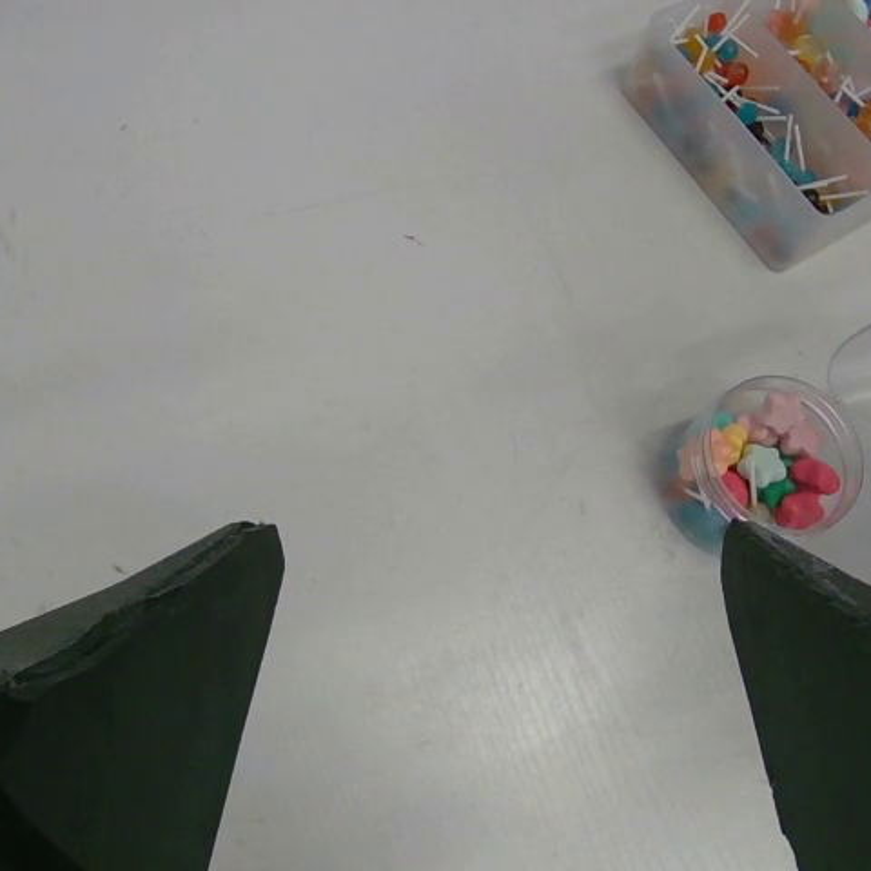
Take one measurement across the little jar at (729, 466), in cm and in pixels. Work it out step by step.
Real size ≈ 10.2 cm
Edges: (660, 480), (856, 441)
Apparent size = √((856 − 660)² + (480 − 441)²) = 200 px
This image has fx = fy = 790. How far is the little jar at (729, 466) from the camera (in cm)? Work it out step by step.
Depth = focal length × real size ÷ apparent size = 790 × 10.2 ÷ 200 = 40.3 cm
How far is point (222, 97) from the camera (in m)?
0.475
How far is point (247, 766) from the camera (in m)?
0.348
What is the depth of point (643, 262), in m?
0.484
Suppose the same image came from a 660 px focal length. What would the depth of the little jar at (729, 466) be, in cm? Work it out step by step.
Depth = focal length × real size ÷ apparent size = 660 × 10.2 ÷ 200 = 33.7 cm
